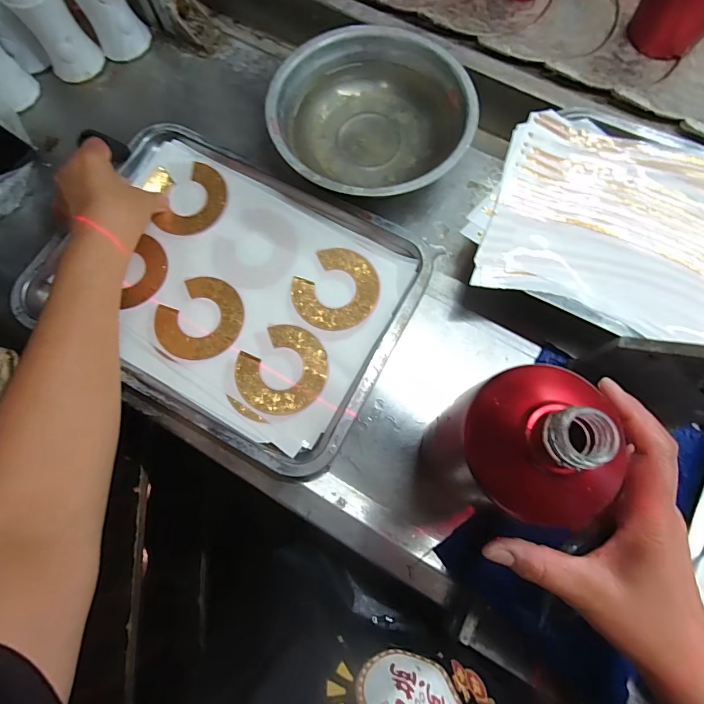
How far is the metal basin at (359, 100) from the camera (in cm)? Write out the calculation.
Endpoints: (264, 111), (480, 111)
Real size ≈ 22.2 cm
Size in pixels = 480 - 264 = 216 px
Focal length ≈ 410 px
Depth = focal length × real size / size in pixels = 410 × 22.2 / 216 = 42.1 cm
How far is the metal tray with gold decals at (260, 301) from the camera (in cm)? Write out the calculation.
Endpoints: (120, 167), (413, 314)
Real size ≈ 31.7 cm
Size in pixels = √((413 - 120)² + (314 - 167)²) = 328 px
Depth = focal length × real size / size in pixels = 410 × 31.7 / 328 = 39.6 cm
